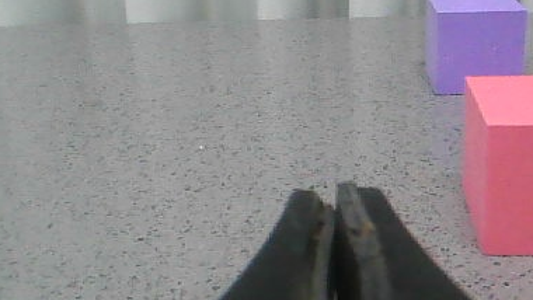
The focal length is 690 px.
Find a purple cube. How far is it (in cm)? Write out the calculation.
Pixel: (476, 31)
Edges: (427, 43), (523, 43)
Size in pixels = 523 − 427 = 96 px
Actual size ≈ 6.7 cm
Distance = focal length × actual size / size in pixels = 690 × 6.7 / 96 = 48.2 cm
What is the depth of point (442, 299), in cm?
8.2
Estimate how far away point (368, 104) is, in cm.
47.1
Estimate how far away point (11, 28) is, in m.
0.703
